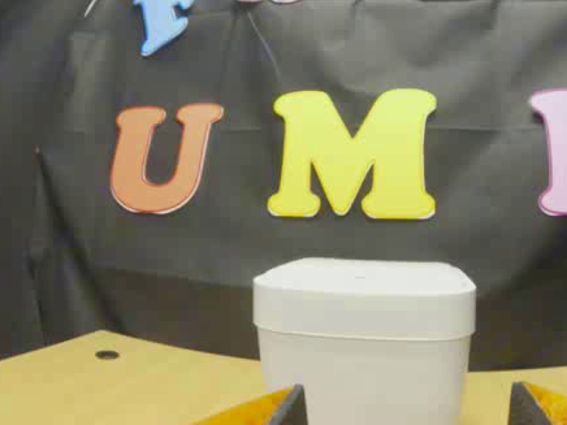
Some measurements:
2000 mm: is pixel (184, 66) farther than that from the camera? Return a boolean. Answer: false
Is pixel (369, 406) more remote from the camera than pixel (445, 172)? Return a boolean. Answer: false
Estimate the camera's range to the white garbage bin at pixel (364, 378). (in mm) Answer: about 345 mm
Depth to pixel (193, 378), please. (in mm) Answer: about 744 mm
How far away does pixel (152, 7) sit from the point where this was shot? (in mm) Answer: about 1082 mm
Let me know the depth of pixel (448, 416). (in mm) Answer: about 331 mm
So how far away from us is pixel (319, 242) in this picture? (in mm) Answer: about 865 mm
